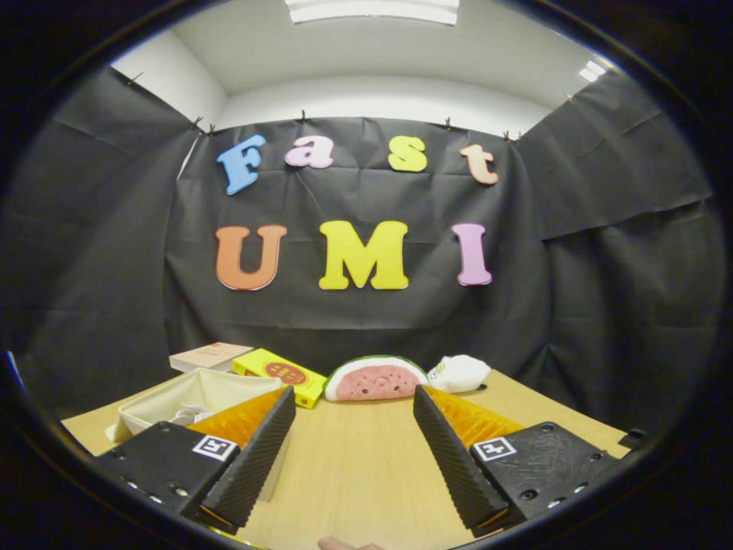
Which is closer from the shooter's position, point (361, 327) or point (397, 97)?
point (361, 327)

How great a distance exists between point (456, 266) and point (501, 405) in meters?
0.67

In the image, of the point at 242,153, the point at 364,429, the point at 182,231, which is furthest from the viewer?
the point at 242,153

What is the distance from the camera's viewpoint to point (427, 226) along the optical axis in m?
1.04

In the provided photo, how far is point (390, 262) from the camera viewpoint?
1.01 metres

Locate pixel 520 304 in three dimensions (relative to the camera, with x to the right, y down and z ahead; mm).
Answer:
(715, 153, 978)

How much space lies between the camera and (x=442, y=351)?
96.8cm

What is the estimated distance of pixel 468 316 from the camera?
3.254 feet

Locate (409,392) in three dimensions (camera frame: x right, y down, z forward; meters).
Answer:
(0.125, 0.389, 0.630)

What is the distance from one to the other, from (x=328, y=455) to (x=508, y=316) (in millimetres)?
978

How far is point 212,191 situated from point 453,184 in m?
1.20

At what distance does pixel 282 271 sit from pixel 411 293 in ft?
1.78

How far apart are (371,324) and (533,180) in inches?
48.49

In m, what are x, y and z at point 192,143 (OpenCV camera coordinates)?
(-1.023, -0.903, 0.962)

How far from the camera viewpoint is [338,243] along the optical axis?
1013 mm

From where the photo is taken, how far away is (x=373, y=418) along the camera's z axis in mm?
525

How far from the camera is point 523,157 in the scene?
107.7 centimetres

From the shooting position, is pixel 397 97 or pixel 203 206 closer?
pixel 203 206

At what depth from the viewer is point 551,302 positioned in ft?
3.10

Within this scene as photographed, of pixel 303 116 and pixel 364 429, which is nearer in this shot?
pixel 364 429

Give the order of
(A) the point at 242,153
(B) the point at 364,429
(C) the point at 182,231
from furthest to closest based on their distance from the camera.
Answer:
(A) the point at 242,153, (C) the point at 182,231, (B) the point at 364,429

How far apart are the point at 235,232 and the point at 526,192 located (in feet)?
4.86

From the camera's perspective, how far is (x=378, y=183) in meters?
1.05
